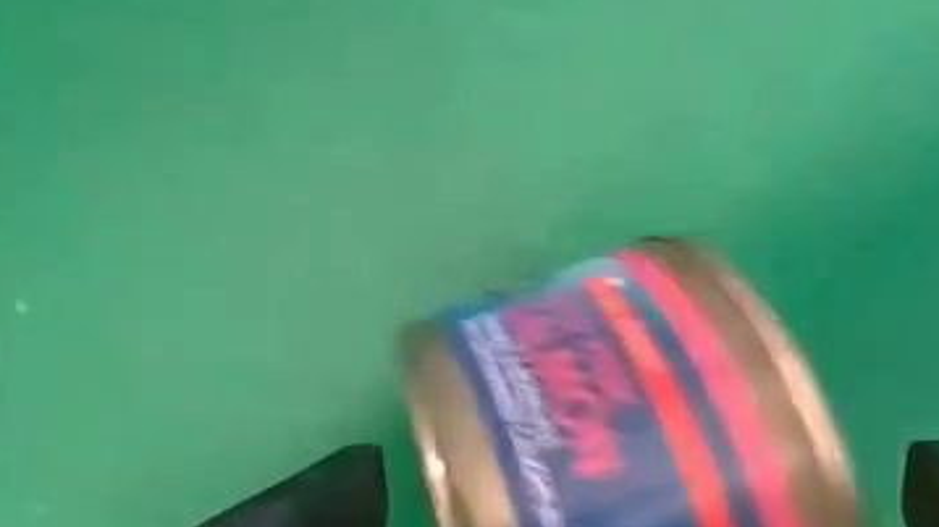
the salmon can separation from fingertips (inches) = 0.5
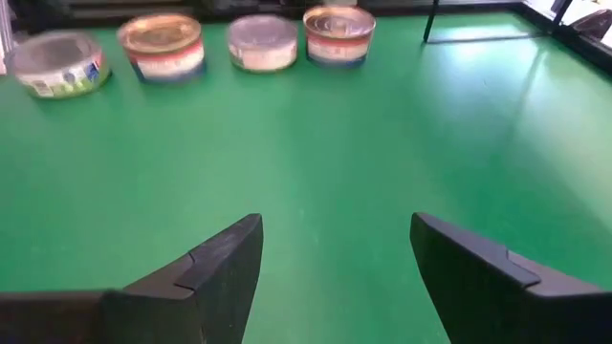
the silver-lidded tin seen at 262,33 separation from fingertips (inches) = 12.7
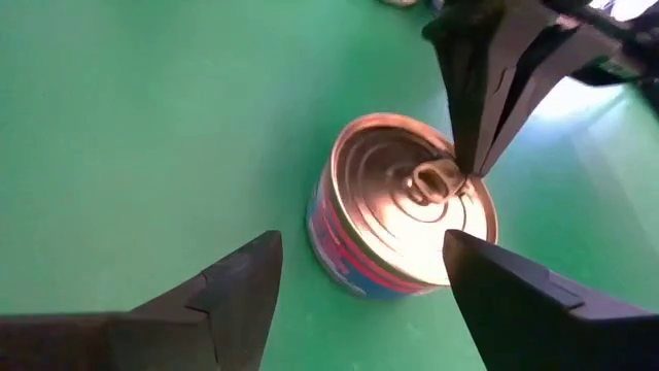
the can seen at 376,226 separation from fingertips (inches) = 1.1
